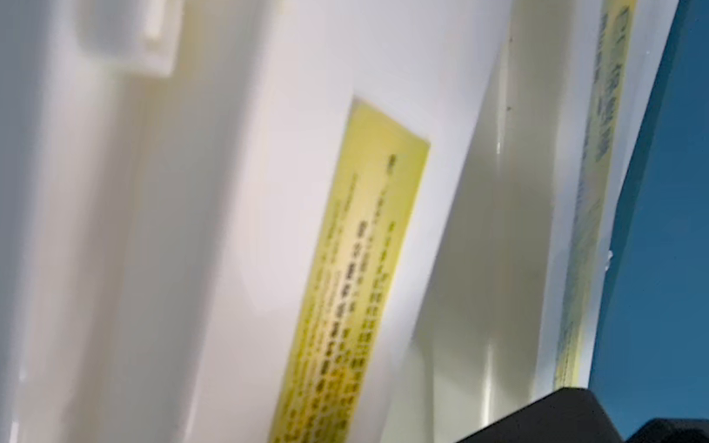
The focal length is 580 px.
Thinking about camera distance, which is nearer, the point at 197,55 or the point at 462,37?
the point at 197,55

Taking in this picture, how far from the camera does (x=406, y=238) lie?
96 millimetres

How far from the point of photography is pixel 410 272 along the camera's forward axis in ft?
0.33

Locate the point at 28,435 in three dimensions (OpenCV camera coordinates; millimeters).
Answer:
(-35, 22, 56)

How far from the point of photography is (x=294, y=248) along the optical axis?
2.89 inches

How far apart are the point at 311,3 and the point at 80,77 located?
0.03 meters

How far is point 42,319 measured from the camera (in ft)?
0.18

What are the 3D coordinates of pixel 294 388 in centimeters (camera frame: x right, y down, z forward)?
(-0.8, 2.2, 8.1)

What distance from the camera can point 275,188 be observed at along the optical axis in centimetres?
6.8

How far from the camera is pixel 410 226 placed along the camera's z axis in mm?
96

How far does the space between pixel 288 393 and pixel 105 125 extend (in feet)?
0.14

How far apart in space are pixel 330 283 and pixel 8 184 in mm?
44

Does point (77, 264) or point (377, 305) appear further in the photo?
point (377, 305)

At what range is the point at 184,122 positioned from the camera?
62mm

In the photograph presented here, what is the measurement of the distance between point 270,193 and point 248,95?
1.1cm

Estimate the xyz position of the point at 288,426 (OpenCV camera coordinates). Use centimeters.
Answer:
(-0.9, 2.8, 8.3)

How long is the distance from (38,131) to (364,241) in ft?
0.15

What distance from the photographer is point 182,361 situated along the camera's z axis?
6.4cm

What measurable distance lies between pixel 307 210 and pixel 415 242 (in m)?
0.03

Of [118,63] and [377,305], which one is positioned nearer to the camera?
[118,63]

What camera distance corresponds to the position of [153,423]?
0.07 metres
